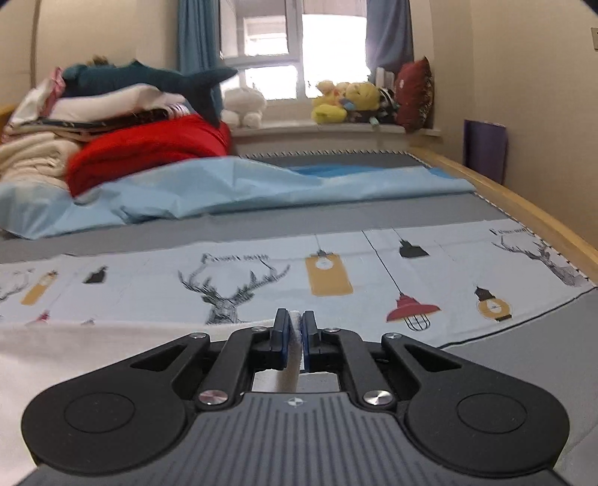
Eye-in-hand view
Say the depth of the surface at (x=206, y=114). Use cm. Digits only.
89.7
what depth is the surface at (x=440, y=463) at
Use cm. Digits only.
3.5
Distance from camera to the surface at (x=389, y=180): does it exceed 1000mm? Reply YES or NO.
NO.
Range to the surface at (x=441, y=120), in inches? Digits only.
45.6
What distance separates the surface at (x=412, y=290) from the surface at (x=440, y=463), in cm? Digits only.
38.4
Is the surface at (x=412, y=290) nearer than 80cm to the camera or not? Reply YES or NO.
YES.
